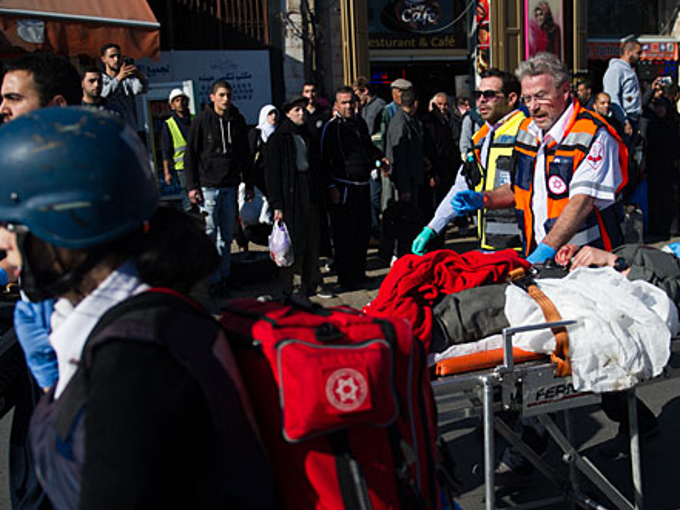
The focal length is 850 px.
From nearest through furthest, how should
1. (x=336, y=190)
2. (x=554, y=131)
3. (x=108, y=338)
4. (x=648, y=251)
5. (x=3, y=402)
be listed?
(x=108, y=338) → (x=3, y=402) → (x=648, y=251) → (x=554, y=131) → (x=336, y=190)

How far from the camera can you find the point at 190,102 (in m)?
11.4

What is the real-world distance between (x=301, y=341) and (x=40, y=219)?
0.52 metres

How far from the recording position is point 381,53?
16.1m

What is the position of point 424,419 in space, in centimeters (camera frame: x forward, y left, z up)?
(177, -18, -35)

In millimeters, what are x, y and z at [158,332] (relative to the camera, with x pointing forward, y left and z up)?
(1460, 306, -130)

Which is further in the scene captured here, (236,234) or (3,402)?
(236,234)

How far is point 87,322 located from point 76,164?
0.29 m

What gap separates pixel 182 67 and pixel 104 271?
12795 mm

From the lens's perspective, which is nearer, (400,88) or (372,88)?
(400,88)

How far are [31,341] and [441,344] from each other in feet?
4.81

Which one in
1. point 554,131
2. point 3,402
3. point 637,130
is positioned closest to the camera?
point 3,402

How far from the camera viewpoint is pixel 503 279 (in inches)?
140

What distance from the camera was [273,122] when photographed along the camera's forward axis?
32.7ft

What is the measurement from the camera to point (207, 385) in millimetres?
1462

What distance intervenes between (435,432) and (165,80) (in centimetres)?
1260

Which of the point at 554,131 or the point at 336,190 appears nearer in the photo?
the point at 554,131

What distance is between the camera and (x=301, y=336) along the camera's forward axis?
165cm

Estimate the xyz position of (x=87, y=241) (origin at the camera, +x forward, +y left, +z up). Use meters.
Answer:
(1.57, 0.45, 0.02)

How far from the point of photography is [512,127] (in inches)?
208

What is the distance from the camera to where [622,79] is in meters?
10.5

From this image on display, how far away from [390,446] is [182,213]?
63 centimetres

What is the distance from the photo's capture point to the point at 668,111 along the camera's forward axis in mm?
11734
